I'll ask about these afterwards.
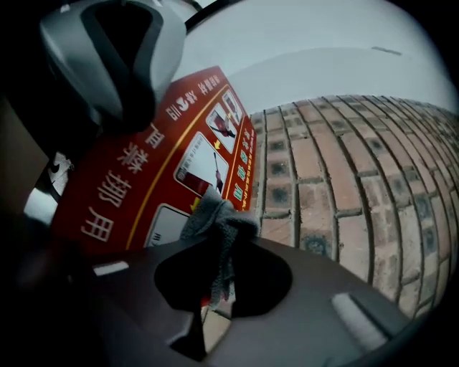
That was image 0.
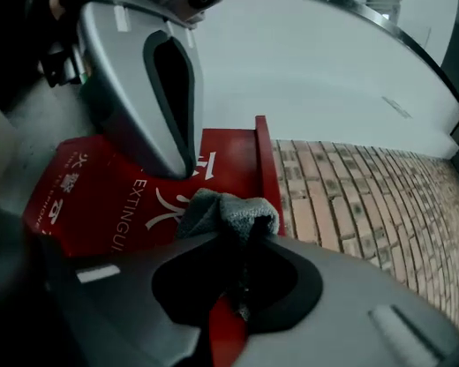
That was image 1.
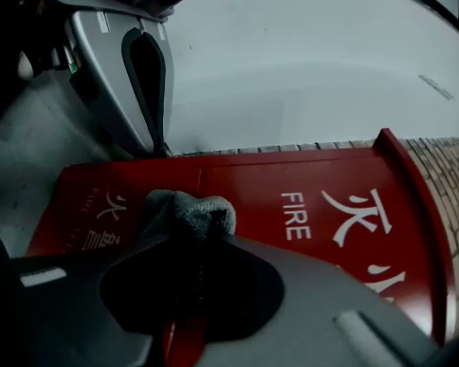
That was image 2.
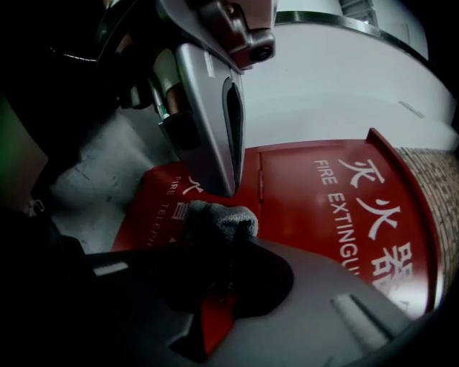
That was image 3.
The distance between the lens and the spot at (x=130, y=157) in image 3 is 0.257 m.
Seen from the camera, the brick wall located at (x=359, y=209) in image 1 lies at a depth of 0.282 m.
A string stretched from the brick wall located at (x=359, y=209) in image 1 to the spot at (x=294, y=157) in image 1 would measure 0.257 m.
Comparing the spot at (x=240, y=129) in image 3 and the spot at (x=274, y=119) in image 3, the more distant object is the spot at (x=274, y=119) in image 3.
